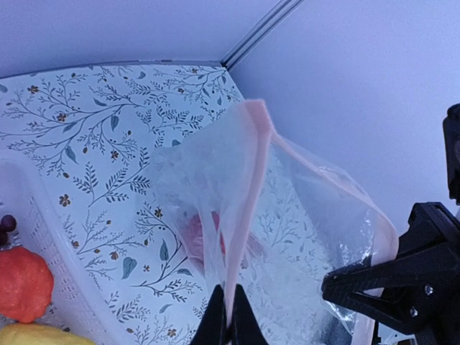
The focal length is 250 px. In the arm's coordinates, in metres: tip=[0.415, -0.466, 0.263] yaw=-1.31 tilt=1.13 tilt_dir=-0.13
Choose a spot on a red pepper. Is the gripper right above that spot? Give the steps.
Red pepper: at (26, 277)
Spot straight below the gripper: (105, 289)
Error right in the picture ≈ -0.096 m
Error up in the picture ≈ -0.008 m (measured parallel to the ground, though from here the point appears above the landing spot)
Picture right, in the arm's axes = (cos(yaw), sin(yaw)) = (cos(-1.31), sin(-1.31)) = (0.258, -0.966)
Picture up, in the arm's axes = (-sin(yaw), cos(yaw)) = (0.966, 0.258)
Move = error right × picture right + error up × picture up = -0.096 × (0.258, -0.966) + (-0.008) × (0.966, 0.258) = (-0.032, 0.091) m
Target = tip + move = (0.415, -0.466) + (-0.032, 0.091) = (0.383, -0.375) m
Distance to move = √((-0.032)² + 0.091²) = 0.096 m
Lined up (within 0.02 m)? 0.096 ≥ 0.02, so no
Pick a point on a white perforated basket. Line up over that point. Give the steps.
White perforated basket: at (80, 308)
Spot straight below the gripper: (105, 289)
Error right in the picture ≈ -0.029 m
Error up in the picture ≈ -0.032 m
Picture right, in the arm's axes = (cos(yaw), sin(yaw)) = (cos(-1.31), sin(-1.31)) = (0.258, -0.966)
Picture up, in the arm's axes = (-sin(yaw), cos(yaw)) = (0.966, 0.258)
Move = error right × picture right + error up × picture up = -0.029 × (0.258, -0.966) + (-0.032) × (0.966, 0.258) = (-0.038, 0.020) m
Target = tip + move = (0.415, -0.466) + (-0.038, 0.020) = (0.377, -0.446) m
Distance to move = √((-0.038)² + 0.020²) = 0.043 m
Already lined up (within 0.02 m)? 0.043 ≥ 0.02, so no
